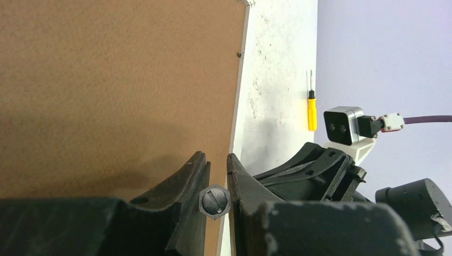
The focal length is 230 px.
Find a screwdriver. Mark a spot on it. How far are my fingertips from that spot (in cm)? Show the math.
Where the fingertips would meet: pixel (216, 157), depth ≈ 14.9 cm
Screwdriver: pixel (311, 97), depth ≈ 54.5 cm
Forward = object depth − fingertip depth = 54.5 − 14.9 = 39.6 cm
Right of the fingertips ≈ 21.1 cm
Down from the fingertips ≈ -9.6 cm
Straight-line distance = √(forward² + right² + down²) = √(39.6² + 21.1² + (-9.6)²) = 45.9 cm
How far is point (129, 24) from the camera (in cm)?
14.0
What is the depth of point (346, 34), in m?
0.62
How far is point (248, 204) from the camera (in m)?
0.07
